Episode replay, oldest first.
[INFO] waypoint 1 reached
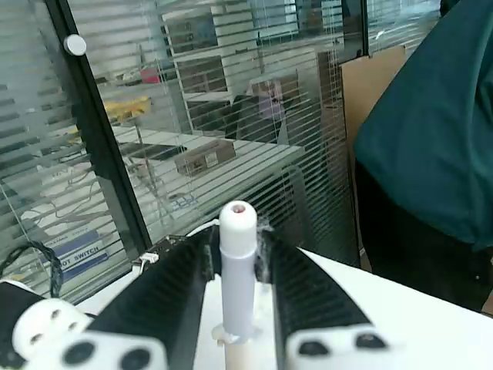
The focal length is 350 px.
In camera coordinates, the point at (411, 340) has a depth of 45.4 cm.
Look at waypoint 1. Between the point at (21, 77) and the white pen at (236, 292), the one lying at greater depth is the point at (21, 77).
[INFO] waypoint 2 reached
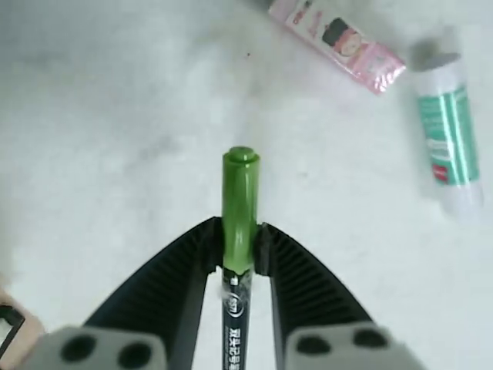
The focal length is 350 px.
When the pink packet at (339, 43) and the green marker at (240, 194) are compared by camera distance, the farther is the pink packet.
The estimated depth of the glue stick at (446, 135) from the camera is 16.4 cm.
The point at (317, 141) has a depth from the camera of 18.4 cm.
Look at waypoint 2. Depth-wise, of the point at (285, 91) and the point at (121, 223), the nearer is the point at (285, 91).
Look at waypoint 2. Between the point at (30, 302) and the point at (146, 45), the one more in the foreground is the point at (146, 45).
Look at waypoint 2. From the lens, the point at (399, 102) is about 17.5 cm away.
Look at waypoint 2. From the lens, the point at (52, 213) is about 20.1 cm away.
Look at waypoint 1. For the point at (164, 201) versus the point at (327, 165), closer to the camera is the point at (164, 201).
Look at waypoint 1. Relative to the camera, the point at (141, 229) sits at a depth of 75.6 cm.
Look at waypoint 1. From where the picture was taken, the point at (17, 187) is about 58.7 cm away.
